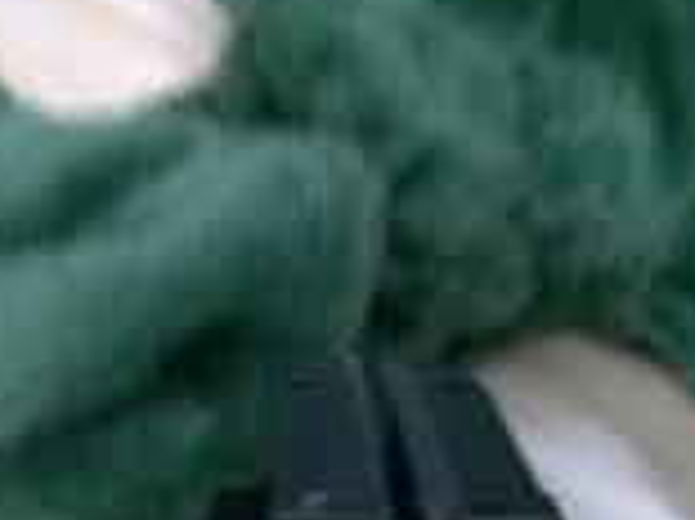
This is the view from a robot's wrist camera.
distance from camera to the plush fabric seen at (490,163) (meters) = 0.15
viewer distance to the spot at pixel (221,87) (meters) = 0.16
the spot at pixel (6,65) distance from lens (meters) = 0.23
